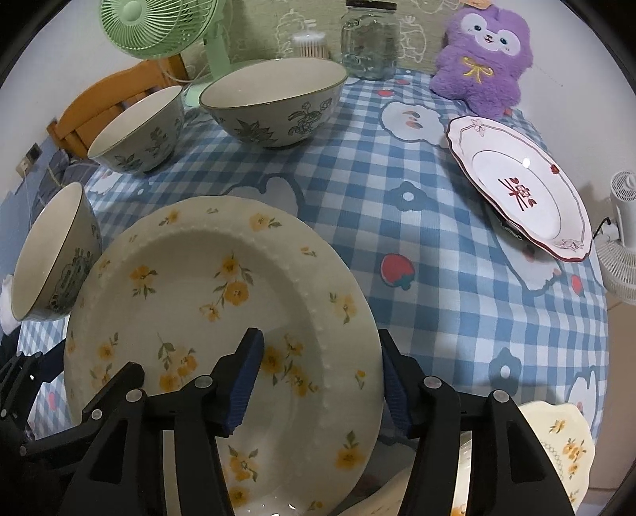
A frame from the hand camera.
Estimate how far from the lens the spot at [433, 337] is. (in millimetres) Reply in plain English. Seen from the camera, the spot at [433, 337] lies at a depth of 125 millimetres.
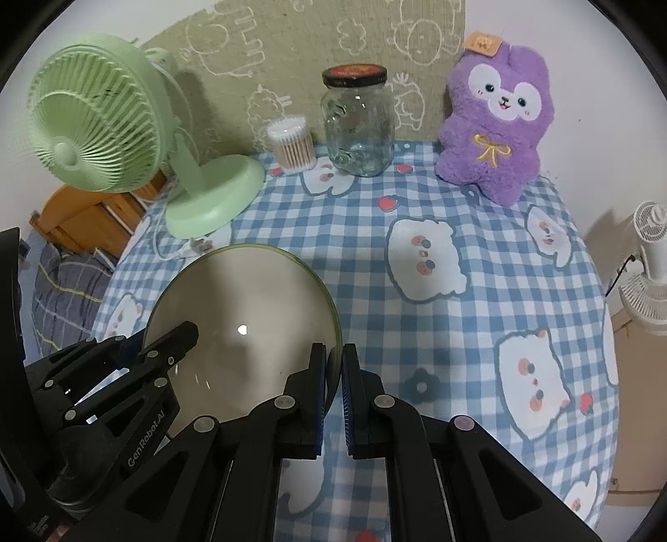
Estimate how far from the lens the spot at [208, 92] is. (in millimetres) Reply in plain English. Seen from the camera, the spot at [208, 92] lies at a depth of 275 millimetres.
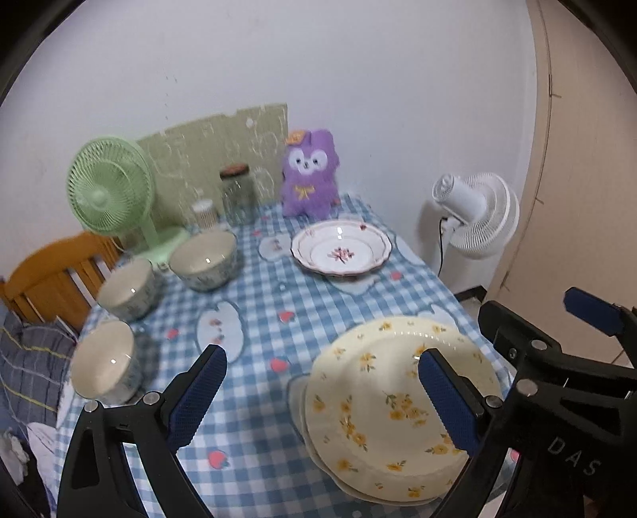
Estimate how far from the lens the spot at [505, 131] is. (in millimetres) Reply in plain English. Seen from the camera, the spot at [505, 131] lies at a depth of 642 millimetres.
